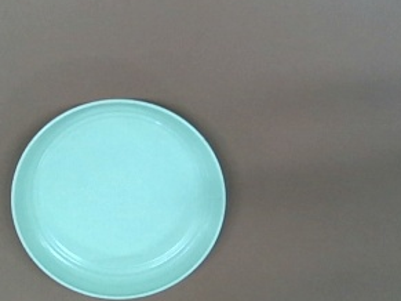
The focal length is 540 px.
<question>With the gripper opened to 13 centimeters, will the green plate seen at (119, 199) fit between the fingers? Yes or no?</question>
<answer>no</answer>
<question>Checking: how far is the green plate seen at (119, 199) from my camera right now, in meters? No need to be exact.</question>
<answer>0.51</answer>
